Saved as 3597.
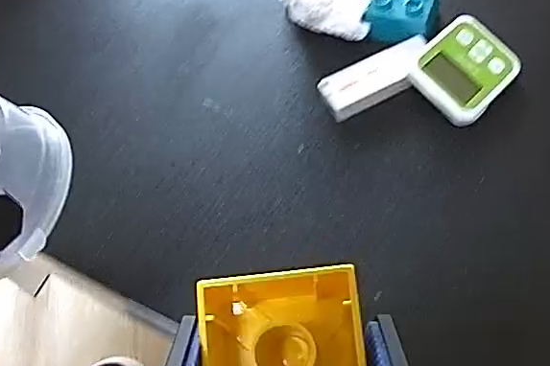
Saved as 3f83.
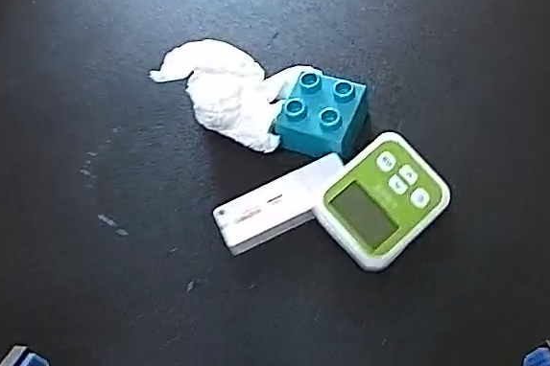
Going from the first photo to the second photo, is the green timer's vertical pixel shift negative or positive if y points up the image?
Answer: negative
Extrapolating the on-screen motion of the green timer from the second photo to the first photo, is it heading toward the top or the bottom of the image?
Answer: the top
